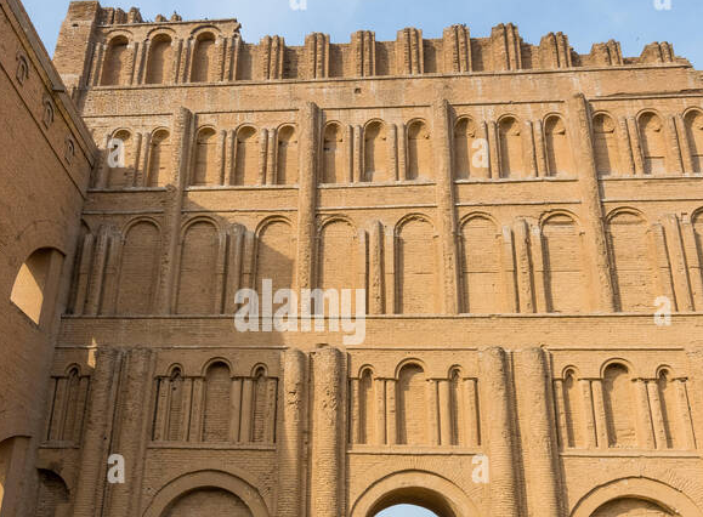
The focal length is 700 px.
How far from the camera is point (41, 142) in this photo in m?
18.6

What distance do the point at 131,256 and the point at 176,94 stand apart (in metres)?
5.98

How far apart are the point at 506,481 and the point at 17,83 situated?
15.1 metres

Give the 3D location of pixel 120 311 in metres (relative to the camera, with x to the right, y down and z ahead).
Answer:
(-6.59, 1.52, 19.62)

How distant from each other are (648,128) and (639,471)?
11000mm

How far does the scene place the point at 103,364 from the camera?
18.2 m

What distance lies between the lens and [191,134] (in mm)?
22603

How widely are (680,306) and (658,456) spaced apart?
435cm

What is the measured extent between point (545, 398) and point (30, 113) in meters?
14.7

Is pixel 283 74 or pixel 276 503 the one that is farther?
pixel 283 74

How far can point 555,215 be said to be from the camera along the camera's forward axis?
21.1 m

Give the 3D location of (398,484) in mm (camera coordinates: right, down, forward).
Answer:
(1157, 5576, 16791)

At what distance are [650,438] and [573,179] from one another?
7920 mm

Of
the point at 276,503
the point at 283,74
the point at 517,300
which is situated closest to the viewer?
the point at 276,503

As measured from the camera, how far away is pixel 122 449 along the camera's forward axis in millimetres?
17101

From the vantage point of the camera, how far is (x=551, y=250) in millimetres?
20612

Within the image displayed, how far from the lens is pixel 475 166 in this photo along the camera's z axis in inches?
876

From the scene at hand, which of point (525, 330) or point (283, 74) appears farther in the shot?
point (283, 74)

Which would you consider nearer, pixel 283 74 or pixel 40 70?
pixel 40 70

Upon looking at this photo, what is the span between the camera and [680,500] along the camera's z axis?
54.6 ft

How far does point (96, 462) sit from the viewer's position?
1691 cm

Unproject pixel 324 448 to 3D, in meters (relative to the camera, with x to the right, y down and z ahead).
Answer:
(-0.67, 4.72, 16.95)

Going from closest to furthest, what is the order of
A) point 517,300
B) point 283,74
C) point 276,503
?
1. point 276,503
2. point 517,300
3. point 283,74
